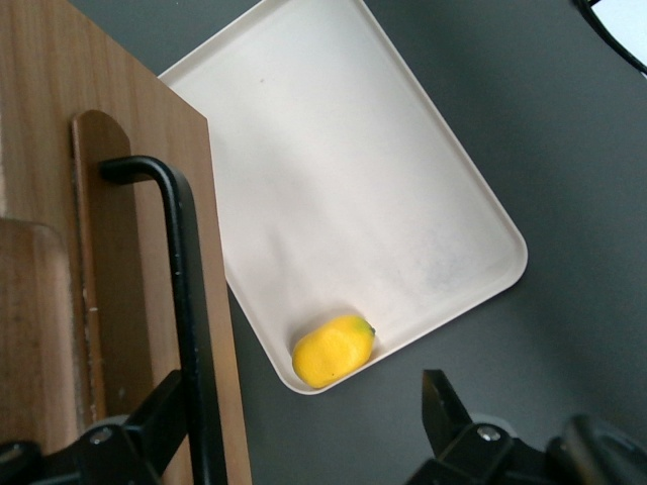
Depth of the point at (349, 257) from the viewer in millimeters? -> 391 millimetres.
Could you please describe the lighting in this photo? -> Dim, soft and fairly even
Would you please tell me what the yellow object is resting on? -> The yellow object is resting on a white tray.
What's the camera's distance to the handle near (187, 293) in millimeters? -> 136 millimetres.
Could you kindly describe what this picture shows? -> A yellow, lemon-like fruit sits in a white tray on a dark grey surface, beside a wooden panel with a black handle, with black gripper parts visible along the bottom edge.
